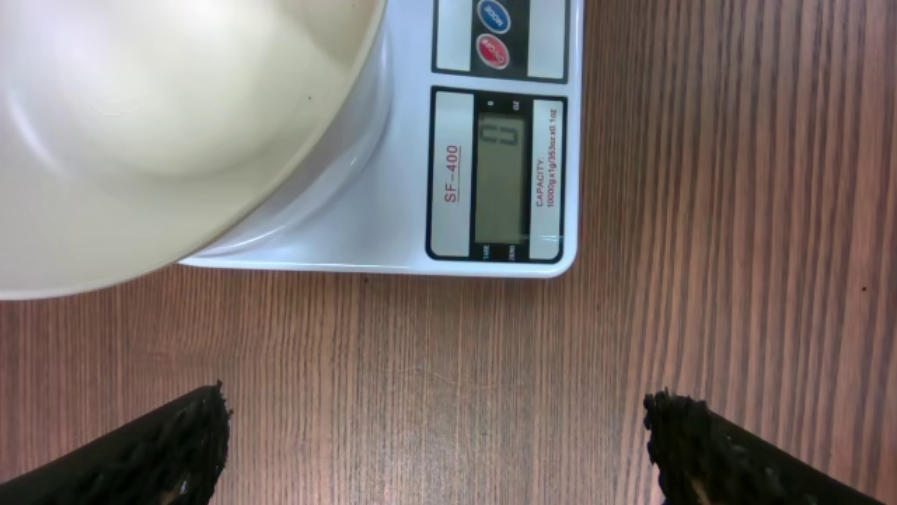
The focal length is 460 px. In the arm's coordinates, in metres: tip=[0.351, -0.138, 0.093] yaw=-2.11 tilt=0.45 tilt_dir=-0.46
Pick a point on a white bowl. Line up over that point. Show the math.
White bowl: pixel (173, 97)
Spot straight below the gripper: (456, 329)
Error right in the image ≈ -0.100 m
Error up in the image ≈ 0.088 m
Image right, in the arm's axes = (cos(yaw), sin(yaw)) = (cos(-2.11), sin(-2.11)) = (-0.513, -0.858)
Image up, in the arm's axes = (-sin(yaw), cos(yaw)) = (0.858, -0.513)
Move = error right × image right + error up × image up = -0.100 × (-0.513, -0.858) + 0.088 × (0.858, -0.513) = (0.127, 0.041) m
New position = tip + move = (0.351, -0.138) + (0.127, 0.041) = (0.478, -0.097) m
Length of the move = √(0.127² + 0.041²) = 0.133 m
Already lined up (within 0.02 m)? 0.133 ≥ 0.02, so no
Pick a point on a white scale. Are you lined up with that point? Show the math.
White scale: pixel (430, 191)
Spot straight below the gripper: (456, 329)
Error right in the image ≈ -0.010 m
Error up in the image ≈ 0.057 m
Image right, in the arm's axes = (cos(yaw), sin(yaw)) = (cos(-2.11), sin(-2.11)) = (-0.513, -0.858)
Image up, in the arm's axes = (-sin(yaw), cos(yaw)) = (0.858, -0.513)
Move = error right × image right + error up × image up = -0.010 × (-0.513, -0.858) + 0.057 × (0.858, -0.513) = (0.054, -0.021) m
New position = tip + move = (0.351, -0.138) + (0.054, -0.021) = (0.405, -0.159) m
Length of the move = √(0.054² + (-0.021)²) = 0.058 m
Lined up (within 0.02 m)? 0.058 ≥ 0.02, so no
